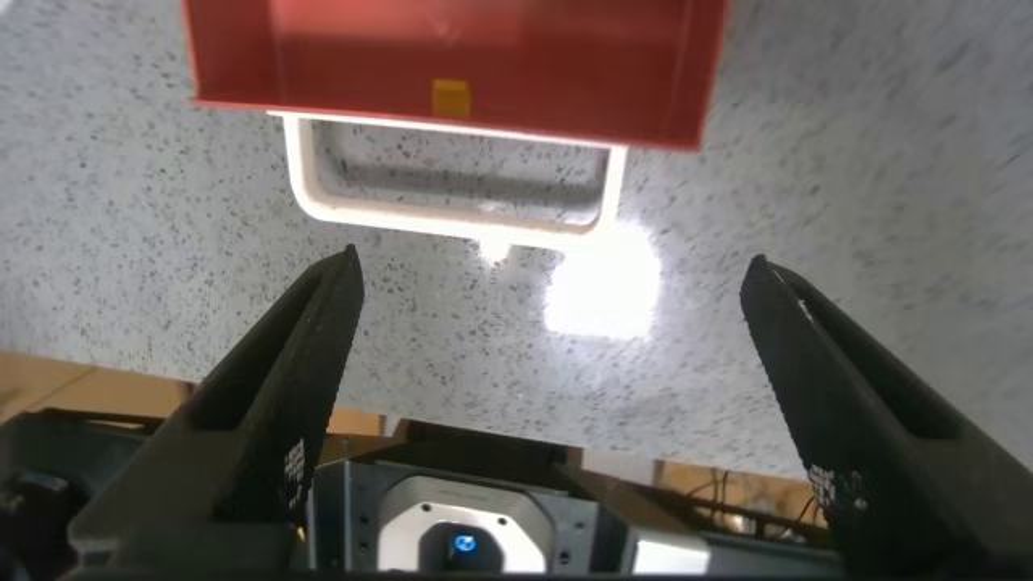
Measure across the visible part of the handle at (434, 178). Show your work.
Real span ≈ 14.8 cm
Edges: (287, 160), (617, 201)
Apparent span = sqrt((617 - 287)^2 + (201 - 160)^2) = 333 px
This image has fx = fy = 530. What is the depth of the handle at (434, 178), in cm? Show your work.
Depth = focal length * real span / apparent span = 530 * 14.8 / 333 = 23.6 cm
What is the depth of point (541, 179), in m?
0.261
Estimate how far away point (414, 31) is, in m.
0.242
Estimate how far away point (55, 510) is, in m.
0.406
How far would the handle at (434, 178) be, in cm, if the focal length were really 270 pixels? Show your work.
Depth = focal length * real span / apparent span = 270 * 14.8 / 333 = 12.0 cm
